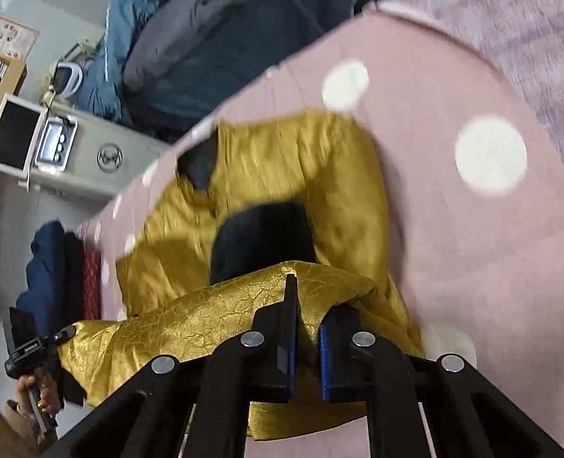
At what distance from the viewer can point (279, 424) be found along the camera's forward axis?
0.101 meters

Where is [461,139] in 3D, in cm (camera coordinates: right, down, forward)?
(15.8, -7.8, 21.0)

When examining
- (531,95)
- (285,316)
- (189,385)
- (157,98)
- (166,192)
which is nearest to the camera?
(189,385)

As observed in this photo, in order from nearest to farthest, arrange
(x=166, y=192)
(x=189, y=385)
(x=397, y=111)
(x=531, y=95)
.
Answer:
(x=189, y=385) < (x=531, y=95) < (x=397, y=111) < (x=166, y=192)

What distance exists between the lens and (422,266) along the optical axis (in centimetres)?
22.6

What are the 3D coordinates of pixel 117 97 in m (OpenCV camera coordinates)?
(-0.841, -0.631, 1.163)

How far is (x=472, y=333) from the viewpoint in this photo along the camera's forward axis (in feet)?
0.621

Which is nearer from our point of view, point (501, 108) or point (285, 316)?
point (285, 316)

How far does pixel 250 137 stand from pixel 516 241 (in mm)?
315

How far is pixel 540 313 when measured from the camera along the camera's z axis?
15.2 cm

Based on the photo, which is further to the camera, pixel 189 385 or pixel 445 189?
pixel 445 189

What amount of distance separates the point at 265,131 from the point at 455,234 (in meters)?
0.246

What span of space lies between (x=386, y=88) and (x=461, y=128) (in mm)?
95

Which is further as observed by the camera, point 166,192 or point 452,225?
point 166,192

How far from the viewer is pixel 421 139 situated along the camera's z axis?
237 mm

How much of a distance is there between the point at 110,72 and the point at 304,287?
4.920 ft

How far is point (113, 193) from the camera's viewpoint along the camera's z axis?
116.6 centimetres

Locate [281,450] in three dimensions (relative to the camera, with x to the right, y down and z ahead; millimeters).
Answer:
(-8, 279, 283)

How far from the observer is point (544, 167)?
0.159m

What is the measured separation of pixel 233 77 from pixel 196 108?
398 millimetres

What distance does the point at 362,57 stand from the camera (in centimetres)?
29.1

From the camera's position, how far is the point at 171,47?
0.780 m

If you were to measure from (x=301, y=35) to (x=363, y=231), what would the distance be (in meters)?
0.682
